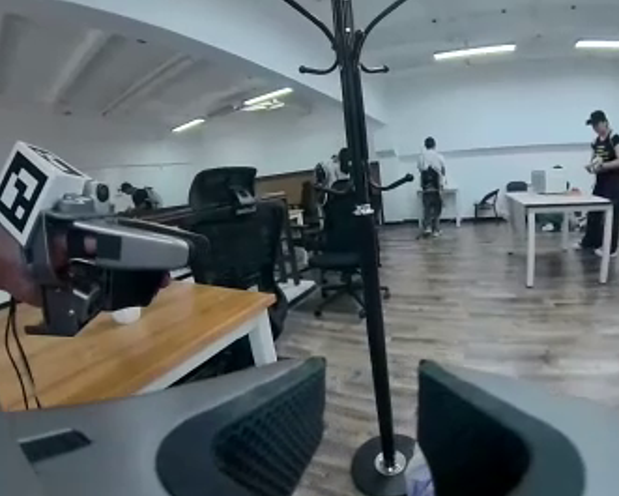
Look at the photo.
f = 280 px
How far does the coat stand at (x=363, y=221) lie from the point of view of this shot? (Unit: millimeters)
693 millimeters

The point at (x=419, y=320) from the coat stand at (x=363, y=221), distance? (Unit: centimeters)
152.1 centimeters

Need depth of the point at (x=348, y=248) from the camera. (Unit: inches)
100.6 inches

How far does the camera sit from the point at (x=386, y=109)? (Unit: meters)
4.997 meters

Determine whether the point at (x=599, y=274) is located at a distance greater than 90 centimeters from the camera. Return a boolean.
True

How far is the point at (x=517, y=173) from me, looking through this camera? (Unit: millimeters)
4161 millimeters

